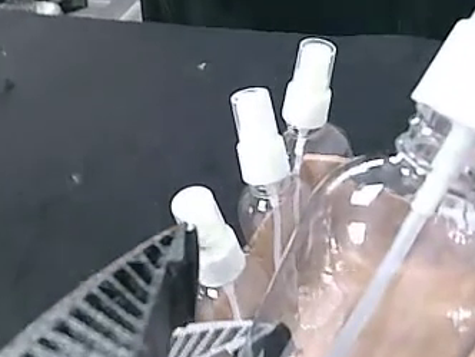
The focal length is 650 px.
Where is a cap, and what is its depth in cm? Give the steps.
Position in the image: (306, 99)
Edges: (302, 127), (318, 38)
Apparent size = sqrt((318 - 302)**2 + (127 - 38)**2) = 90 px
True size ~ 4.4 cm
Depth = focal length * true size / apparent size = 650 * 4.4 / 90 = 31.8 cm
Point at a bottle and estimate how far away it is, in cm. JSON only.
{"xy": [231, 278], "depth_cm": 25.9}
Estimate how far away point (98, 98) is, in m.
0.559
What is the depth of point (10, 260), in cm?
44.9
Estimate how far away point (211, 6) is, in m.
0.739
